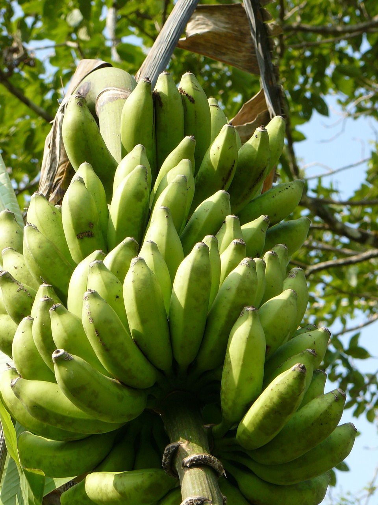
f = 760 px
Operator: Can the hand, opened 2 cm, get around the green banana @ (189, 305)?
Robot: no
